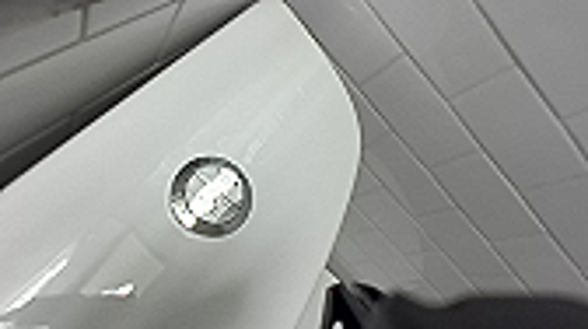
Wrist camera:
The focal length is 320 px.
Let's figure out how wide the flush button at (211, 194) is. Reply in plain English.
The true width of the flush button at (211, 194) is 5.8 centimetres.
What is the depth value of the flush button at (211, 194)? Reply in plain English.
The camera is separated from the flush button at (211, 194) by 23.2 centimetres.
